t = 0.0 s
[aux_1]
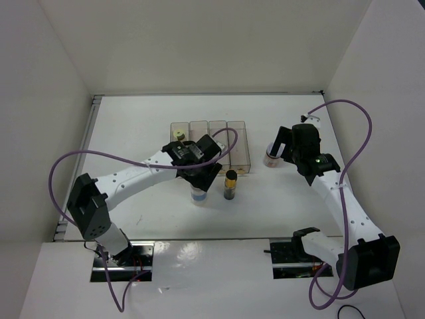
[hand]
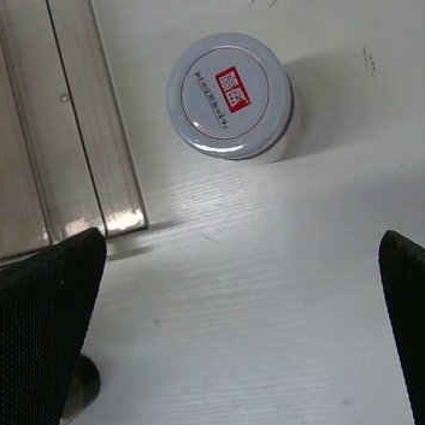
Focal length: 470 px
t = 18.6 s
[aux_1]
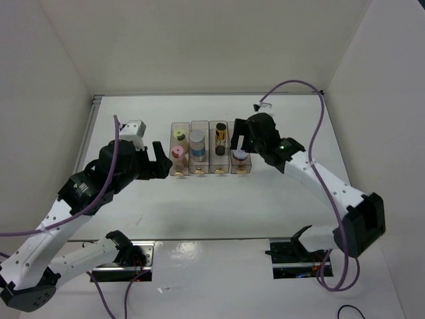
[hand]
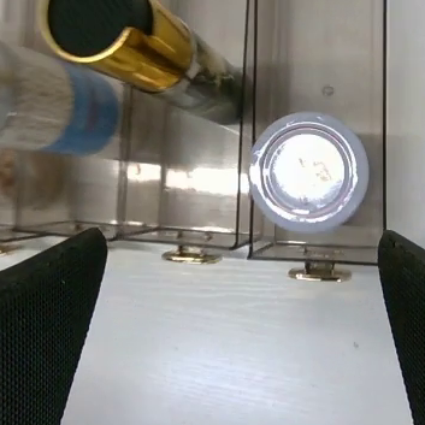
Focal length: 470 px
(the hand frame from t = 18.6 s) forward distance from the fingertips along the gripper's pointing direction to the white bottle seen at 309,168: 7.4 centimeters
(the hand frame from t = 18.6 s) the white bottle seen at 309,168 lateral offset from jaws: right: 3.0 centimeters
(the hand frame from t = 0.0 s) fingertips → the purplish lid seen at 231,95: 9.9 centimeters
